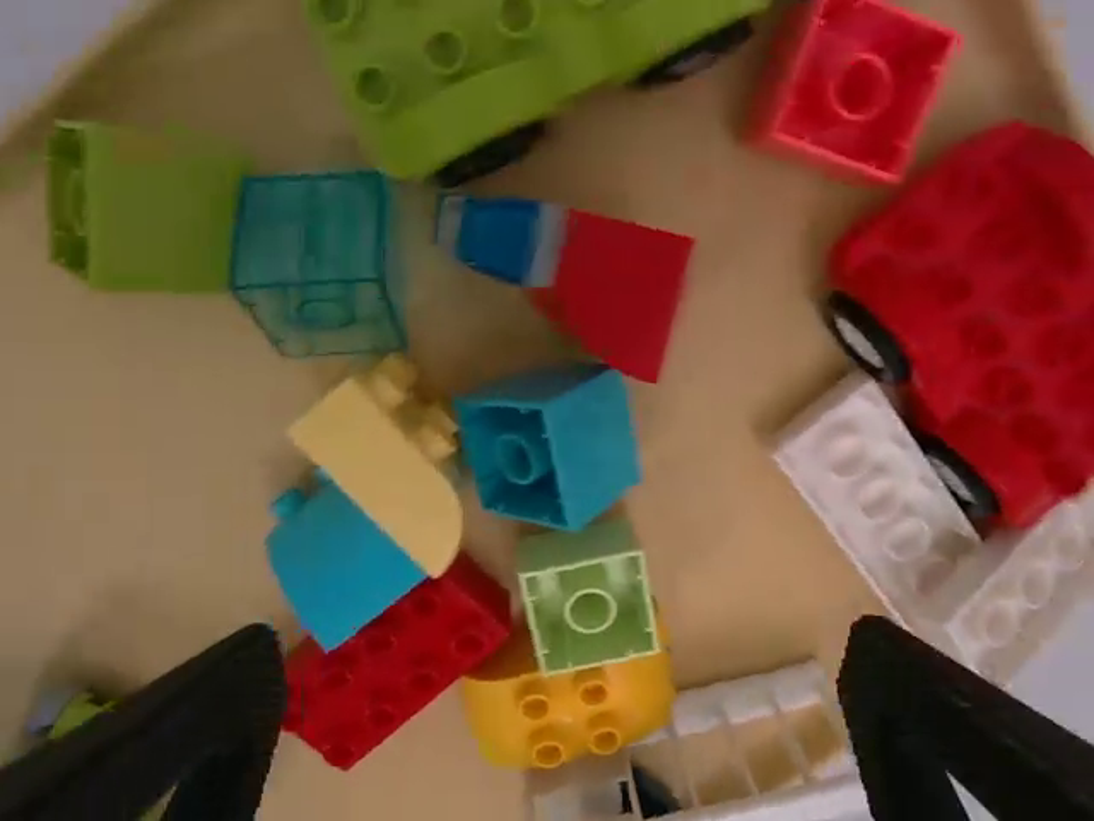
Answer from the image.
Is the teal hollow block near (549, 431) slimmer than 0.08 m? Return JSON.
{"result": true}

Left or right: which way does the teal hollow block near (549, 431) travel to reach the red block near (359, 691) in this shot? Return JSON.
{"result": "left"}

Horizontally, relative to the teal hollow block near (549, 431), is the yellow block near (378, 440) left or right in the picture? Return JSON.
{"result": "left"}

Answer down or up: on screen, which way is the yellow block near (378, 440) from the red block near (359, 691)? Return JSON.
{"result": "up"}

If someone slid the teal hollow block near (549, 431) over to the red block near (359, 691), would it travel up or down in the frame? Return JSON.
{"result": "down"}

